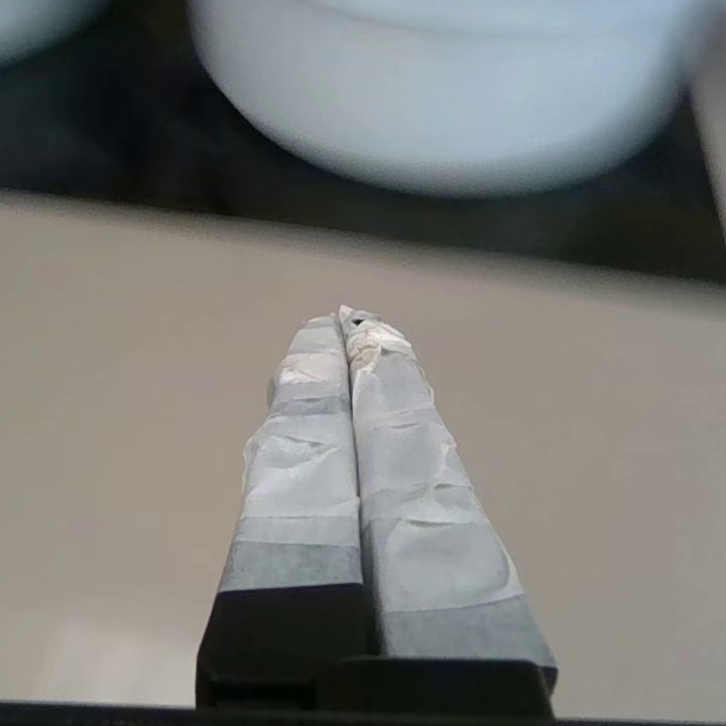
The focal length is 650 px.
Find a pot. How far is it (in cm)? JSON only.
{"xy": [448, 97], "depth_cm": 33.6}
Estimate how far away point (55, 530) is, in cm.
27.9
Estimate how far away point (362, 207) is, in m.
0.378
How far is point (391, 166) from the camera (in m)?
0.377
